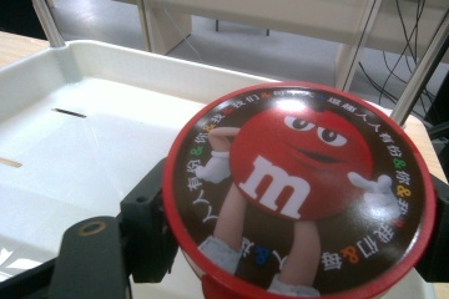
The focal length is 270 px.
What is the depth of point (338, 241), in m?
0.062
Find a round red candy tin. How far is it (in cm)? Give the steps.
Pixel: (299, 189)
Edges: (164, 189), (433, 189)
Span in pixels = 433 − 164 = 269 px
True span ≈ 7.0 cm
Distance from the camera = focal length × true span ÷ span in pixels = 270 × 7.0 ÷ 269 = 7.0 cm
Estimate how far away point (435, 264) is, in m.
0.073
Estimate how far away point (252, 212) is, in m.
0.066
